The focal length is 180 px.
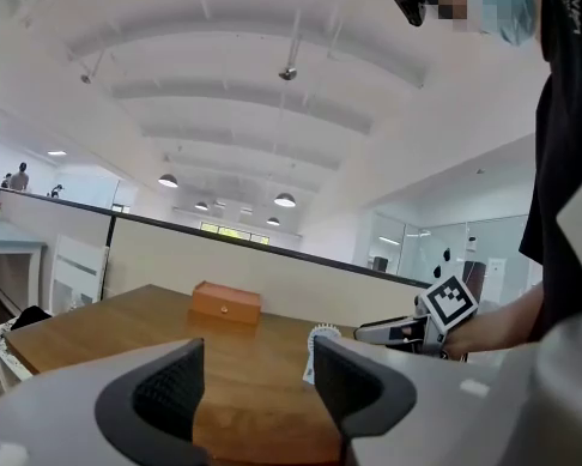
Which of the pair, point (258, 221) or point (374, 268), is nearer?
point (374, 268)

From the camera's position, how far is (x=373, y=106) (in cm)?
281.7

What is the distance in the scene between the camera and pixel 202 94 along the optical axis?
110.65 inches

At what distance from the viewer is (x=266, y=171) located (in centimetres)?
516.8

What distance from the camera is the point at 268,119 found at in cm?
348.1

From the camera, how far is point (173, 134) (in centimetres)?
382.5

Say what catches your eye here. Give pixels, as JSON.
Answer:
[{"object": "fan", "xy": [310, 367]}]

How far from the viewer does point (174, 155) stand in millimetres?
4652

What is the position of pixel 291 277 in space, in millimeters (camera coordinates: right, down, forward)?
(4, 187, 750)

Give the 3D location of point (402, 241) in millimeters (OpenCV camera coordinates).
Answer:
(2735, 156, 4133)

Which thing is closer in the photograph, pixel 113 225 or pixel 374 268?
pixel 113 225

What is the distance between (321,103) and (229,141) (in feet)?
7.691

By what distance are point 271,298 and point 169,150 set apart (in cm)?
573.4

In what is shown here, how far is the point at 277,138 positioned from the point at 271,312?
416.2cm

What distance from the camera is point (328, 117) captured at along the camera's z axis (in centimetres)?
329.8

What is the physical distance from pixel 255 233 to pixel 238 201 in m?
1.214

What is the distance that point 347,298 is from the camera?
78.9 centimetres

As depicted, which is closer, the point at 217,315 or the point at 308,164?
the point at 217,315
